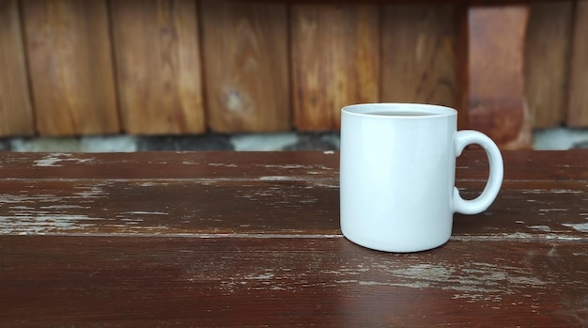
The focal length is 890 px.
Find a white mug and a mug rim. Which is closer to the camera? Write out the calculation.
White mug: pixel (406, 175), depth: about 59.9 cm
Mug rim: pixel (398, 108), depth: about 66.5 cm
Comparison: 59.9 < 66.5
Answer: white mug
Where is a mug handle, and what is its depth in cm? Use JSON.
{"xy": [492, 177], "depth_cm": 64.0}
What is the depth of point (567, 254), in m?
0.602
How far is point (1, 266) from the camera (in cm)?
58.7
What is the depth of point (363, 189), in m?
0.611
